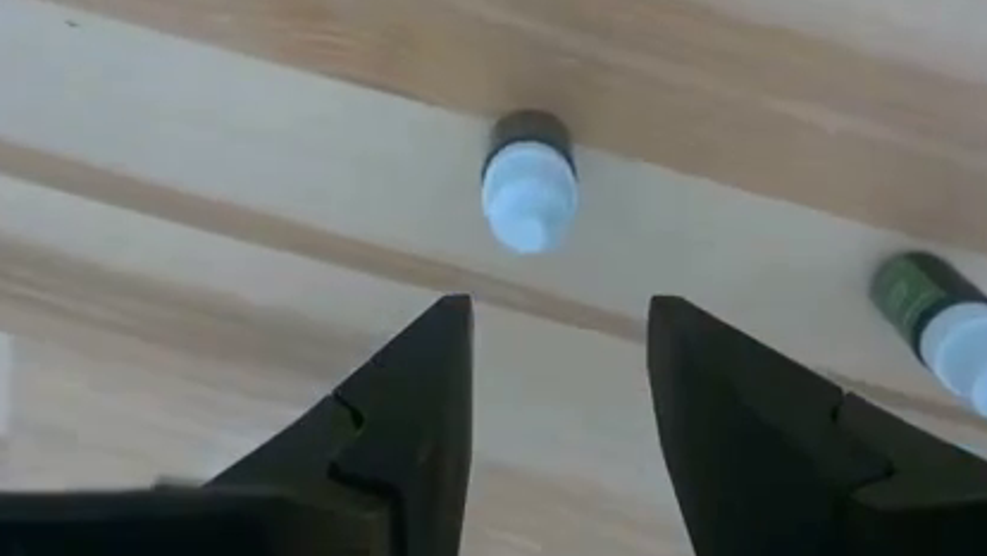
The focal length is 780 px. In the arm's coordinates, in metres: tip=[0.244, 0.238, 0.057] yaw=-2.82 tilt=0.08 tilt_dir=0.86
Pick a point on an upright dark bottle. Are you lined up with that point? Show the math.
Upright dark bottle: at (530, 182)
Where the gripper would land: (557, 207)
Gap right in the picture ≈ -0.006 m
Gap up in the picture ≈ 0.004 m
Picture right, in the arm's axes = (cos(yaw), sin(yaw)) = (cos(-2.82), sin(-2.82)) = (-0.949, -0.316)
Picture up, in the arm's axes = (-sin(yaw), cos(yaw)) = (0.316, -0.949)
Move = gap right · picture right + gap up · picture up = -0.006 · (-0.949, -0.316) + 0.004 · (0.316, -0.949) = (0.007, -0.002) m
New position = tip + move = (0.244, 0.238) + (0.007, -0.002) = (0.251, 0.236) m
Distance to move = √(0.007² + (-0.002)²) = 0.007 m
Lined up (within 0.02 m)? 0.007 < 0.02, so yes
